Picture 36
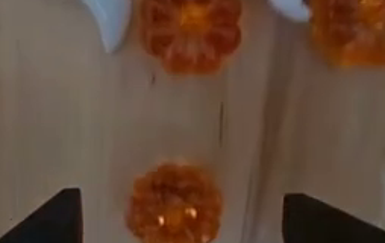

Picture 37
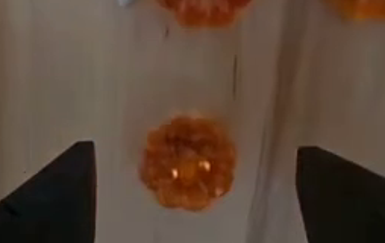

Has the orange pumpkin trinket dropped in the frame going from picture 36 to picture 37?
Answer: No
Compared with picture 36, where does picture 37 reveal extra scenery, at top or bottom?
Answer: Bottom
